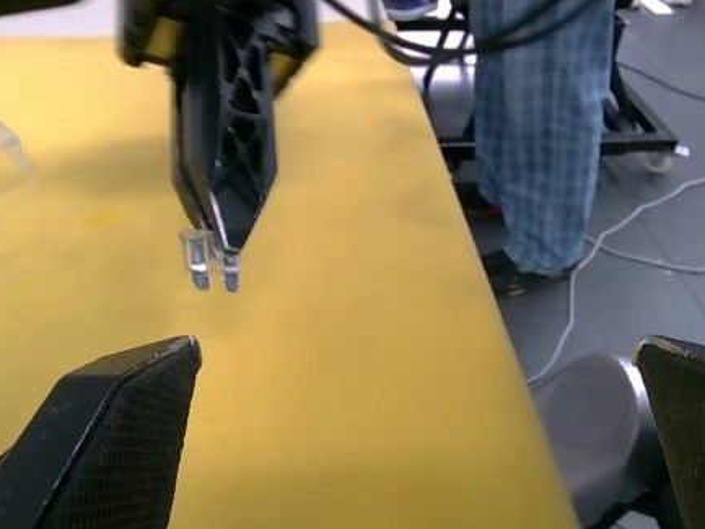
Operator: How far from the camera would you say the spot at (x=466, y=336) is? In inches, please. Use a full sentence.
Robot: The camera is separated from the spot at (x=466, y=336) by 9.4 inches.
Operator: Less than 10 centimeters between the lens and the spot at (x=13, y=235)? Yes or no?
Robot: no
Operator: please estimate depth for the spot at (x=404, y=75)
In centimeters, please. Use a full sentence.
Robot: In camera coordinates, the spot at (x=404, y=75) has a depth of 42.8 centimeters.
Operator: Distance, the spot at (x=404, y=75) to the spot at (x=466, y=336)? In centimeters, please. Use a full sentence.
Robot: A straight line from the spot at (x=404, y=75) to the spot at (x=466, y=336) would be 24.1 centimeters long.
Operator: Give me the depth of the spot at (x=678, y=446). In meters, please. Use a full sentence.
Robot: The spot at (x=678, y=446) has a depth from the camera of 0.089 meters.
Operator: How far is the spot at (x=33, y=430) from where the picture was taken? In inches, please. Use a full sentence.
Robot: The spot at (x=33, y=430) is at a depth of 2.6 inches.
